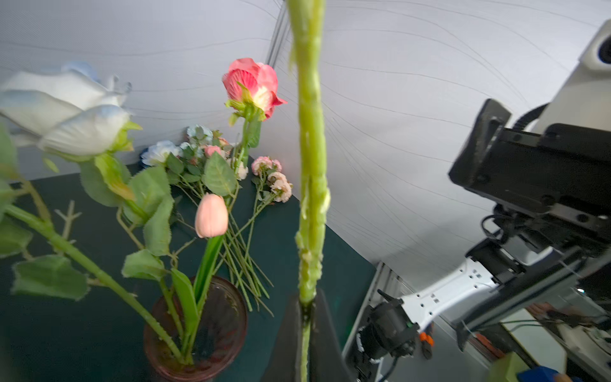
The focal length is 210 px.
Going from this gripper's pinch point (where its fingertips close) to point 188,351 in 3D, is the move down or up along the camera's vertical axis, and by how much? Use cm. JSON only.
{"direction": "down", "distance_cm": 10.9}

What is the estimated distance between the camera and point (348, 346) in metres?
0.494

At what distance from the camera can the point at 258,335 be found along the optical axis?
0.435 m

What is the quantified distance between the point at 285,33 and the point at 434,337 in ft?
3.406

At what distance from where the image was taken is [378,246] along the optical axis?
0.758 meters

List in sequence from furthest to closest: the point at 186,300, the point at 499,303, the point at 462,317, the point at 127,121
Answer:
the point at 462,317 → the point at 499,303 → the point at 186,300 → the point at 127,121

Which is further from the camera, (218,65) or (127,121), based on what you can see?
(218,65)

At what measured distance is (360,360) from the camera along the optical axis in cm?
47.5

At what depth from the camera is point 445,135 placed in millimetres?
584

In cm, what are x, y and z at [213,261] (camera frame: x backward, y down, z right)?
(-23.8, 8.0, -9.8)

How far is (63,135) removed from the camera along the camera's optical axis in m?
0.132

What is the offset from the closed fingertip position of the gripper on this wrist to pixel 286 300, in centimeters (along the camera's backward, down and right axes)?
(-41.8, 21.1, -3.5)

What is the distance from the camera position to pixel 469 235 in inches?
23.65

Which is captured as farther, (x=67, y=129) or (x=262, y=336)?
(x=262, y=336)

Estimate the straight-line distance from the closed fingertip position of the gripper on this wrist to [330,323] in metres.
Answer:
0.021

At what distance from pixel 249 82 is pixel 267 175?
1.838 ft

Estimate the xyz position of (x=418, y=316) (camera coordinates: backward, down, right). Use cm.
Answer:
(-44.0, 25.5, 24.1)

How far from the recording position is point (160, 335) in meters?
0.206

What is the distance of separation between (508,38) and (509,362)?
2.572 feet

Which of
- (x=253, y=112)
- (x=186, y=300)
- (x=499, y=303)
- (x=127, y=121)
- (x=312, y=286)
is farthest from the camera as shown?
(x=499, y=303)

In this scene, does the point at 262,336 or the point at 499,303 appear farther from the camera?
the point at 499,303

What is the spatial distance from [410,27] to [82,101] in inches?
27.99

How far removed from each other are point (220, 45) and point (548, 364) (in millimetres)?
1304

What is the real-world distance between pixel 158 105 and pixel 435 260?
3.038ft

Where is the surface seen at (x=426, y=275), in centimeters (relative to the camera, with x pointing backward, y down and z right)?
(-69.1, 27.5, 40.6)

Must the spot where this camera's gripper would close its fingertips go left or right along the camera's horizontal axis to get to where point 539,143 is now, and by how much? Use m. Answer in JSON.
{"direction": "right", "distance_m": 0.195}

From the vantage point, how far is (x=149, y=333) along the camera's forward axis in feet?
0.677
